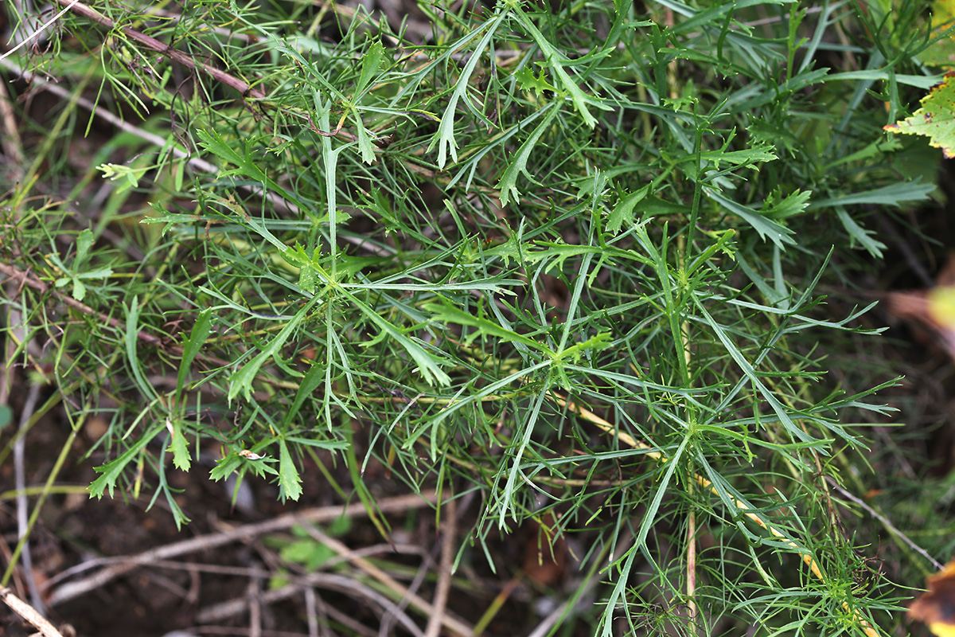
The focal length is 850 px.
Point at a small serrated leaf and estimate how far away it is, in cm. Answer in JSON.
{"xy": [288, 474], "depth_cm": 36.6}
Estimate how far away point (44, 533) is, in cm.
53.8
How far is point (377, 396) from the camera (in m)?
0.407
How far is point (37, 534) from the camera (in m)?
0.540
